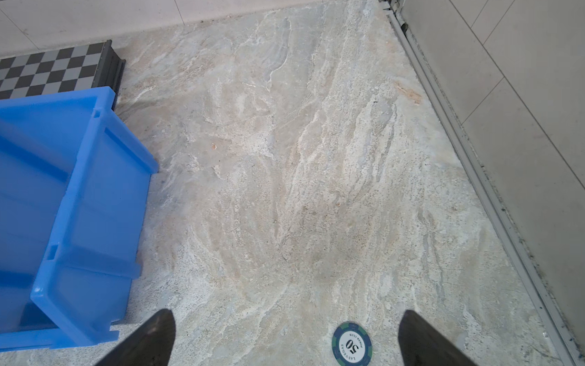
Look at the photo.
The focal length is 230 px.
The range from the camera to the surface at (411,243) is 28 cm.
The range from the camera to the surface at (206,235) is 29 cm.
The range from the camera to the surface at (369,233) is 29 cm.
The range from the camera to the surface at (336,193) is 31 cm.
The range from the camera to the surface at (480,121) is 36 cm.
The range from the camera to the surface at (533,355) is 23 cm.
